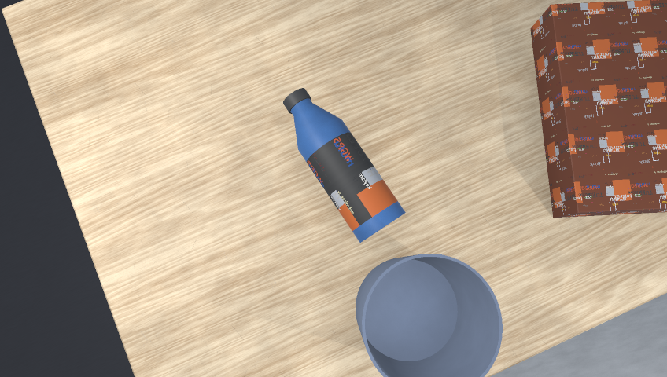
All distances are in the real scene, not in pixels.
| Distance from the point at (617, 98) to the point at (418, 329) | 328 mm |
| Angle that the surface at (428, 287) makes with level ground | 0 degrees |
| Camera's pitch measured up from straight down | 9 degrees |
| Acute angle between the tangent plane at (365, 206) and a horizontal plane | 12 degrees |
